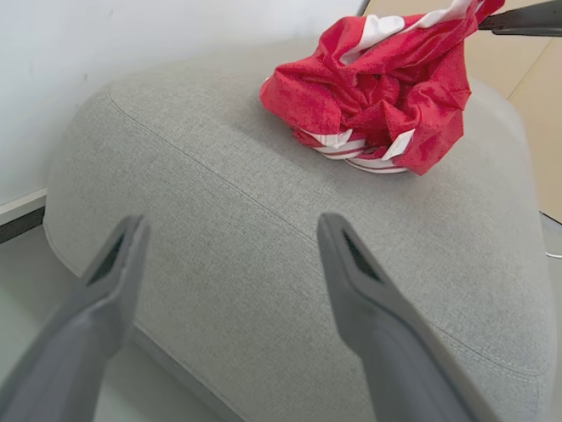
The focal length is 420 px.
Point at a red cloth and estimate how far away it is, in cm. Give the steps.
Location: (367, 100)
Opposite edges: (374, 16), (420, 174)
Apparent span = √((420 − 374)² + (174 − 16)²) = 165 px
Physical span ≈ 15.6 cm
Depth = focal length × physical span / apparent span = 420 × 15.6 / 165 = 39.7 cm
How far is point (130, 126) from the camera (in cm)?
44.2
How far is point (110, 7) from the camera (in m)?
0.58
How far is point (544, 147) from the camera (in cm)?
134.2
